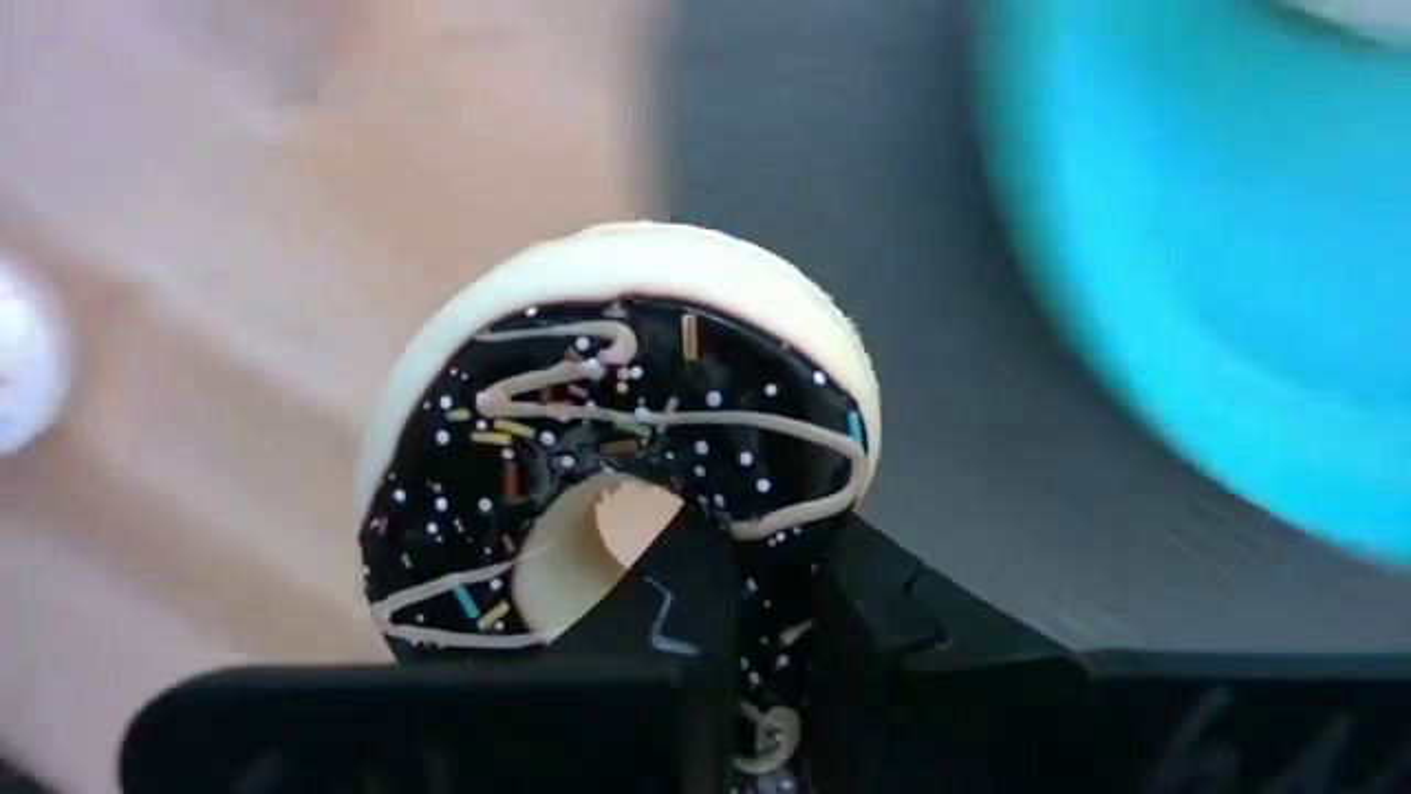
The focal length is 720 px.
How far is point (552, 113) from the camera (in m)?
0.161
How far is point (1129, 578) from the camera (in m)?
0.168
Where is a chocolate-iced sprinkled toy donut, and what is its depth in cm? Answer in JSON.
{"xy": [644, 356], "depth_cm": 8.3}
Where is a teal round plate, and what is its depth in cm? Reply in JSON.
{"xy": [1198, 120], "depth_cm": 14.5}
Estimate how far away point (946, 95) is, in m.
0.153
